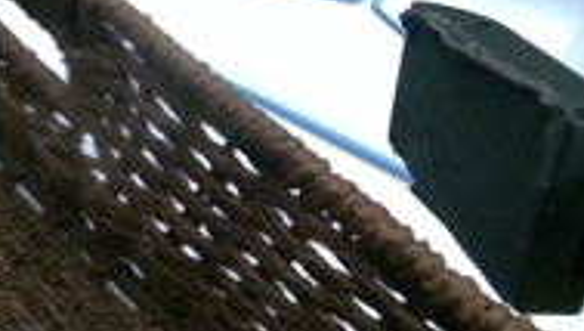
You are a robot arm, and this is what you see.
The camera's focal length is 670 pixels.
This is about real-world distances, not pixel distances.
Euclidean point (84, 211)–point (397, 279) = 12.6 centimetres
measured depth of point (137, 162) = 19.7 centimetres
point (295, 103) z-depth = 32.7 centimetres
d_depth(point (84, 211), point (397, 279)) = 8.0 centimetres
